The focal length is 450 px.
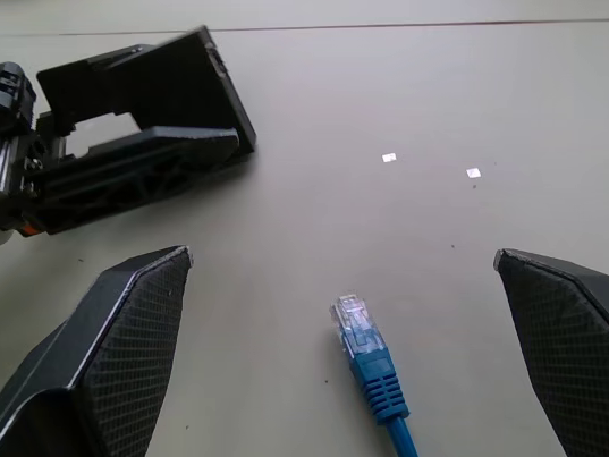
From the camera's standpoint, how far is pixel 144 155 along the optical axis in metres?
0.164

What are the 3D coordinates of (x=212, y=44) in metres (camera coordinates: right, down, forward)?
(-0.040, -0.081, 0.197)

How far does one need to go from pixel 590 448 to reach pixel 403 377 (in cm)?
8.1

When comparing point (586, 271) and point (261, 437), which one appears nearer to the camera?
point (586, 271)

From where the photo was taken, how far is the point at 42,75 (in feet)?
0.642

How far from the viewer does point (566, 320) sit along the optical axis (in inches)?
2.92

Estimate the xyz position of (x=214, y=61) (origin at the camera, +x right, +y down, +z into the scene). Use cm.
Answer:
(-3.9, -7.3, 19.6)

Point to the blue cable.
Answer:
[375,394]

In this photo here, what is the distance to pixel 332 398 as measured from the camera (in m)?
0.146

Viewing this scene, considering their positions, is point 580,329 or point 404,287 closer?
point 580,329

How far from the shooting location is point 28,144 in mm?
163

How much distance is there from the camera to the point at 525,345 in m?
0.088

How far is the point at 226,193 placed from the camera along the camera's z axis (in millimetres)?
213

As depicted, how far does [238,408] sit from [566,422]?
107 millimetres

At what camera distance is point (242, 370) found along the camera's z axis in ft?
0.523

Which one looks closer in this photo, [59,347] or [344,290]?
[59,347]

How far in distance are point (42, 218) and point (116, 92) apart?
0.211 feet

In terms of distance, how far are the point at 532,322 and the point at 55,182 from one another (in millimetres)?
159
